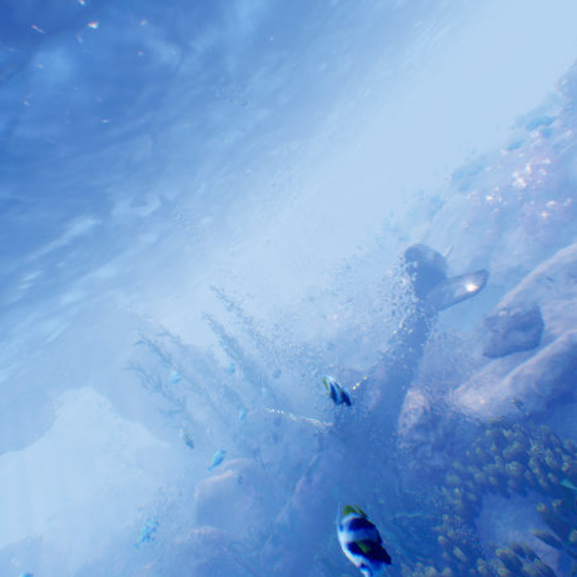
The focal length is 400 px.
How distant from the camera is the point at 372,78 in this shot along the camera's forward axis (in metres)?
30.9

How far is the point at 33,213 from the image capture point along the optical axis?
1255cm

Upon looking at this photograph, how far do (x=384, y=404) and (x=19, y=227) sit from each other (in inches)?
501

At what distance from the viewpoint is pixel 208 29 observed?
11.5 metres

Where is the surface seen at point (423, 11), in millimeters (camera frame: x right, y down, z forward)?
(9161, -18886, 26481)

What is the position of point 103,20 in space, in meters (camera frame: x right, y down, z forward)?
(-4.19, -6.06, 8.52)

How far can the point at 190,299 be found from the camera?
5868 cm

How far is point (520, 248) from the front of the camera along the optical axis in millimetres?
19025

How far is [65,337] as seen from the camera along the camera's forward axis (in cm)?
2678

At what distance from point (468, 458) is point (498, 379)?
1843 millimetres

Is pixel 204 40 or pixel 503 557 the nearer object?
pixel 503 557

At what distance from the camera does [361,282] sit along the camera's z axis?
3889 centimetres

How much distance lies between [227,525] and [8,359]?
51.4 ft

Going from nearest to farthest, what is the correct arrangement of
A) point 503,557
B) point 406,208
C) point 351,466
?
1. point 503,557
2. point 351,466
3. point 406,208

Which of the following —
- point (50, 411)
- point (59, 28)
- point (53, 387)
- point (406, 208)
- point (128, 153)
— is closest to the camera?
point (59, 28)

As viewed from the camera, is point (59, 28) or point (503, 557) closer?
point (503, 557)

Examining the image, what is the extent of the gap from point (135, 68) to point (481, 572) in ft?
43.3

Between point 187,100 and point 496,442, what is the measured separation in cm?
1361

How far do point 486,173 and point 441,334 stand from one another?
17692 millimetres

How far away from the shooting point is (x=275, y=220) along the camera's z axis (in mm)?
57327

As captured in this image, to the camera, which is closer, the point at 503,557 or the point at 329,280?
the point at 503,557

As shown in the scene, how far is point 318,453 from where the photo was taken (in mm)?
11526

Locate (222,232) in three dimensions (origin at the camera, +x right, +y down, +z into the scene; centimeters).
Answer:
(-617, -528, 3637)
